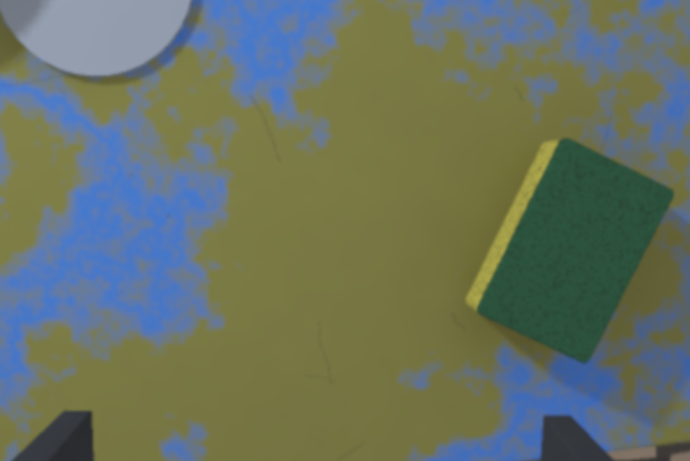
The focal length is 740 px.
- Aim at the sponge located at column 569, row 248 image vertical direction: up
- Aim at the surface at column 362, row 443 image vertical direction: down
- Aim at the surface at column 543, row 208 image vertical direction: up
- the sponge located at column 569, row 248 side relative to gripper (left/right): right
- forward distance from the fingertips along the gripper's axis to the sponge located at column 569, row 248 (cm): 17
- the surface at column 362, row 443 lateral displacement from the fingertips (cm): 2 right
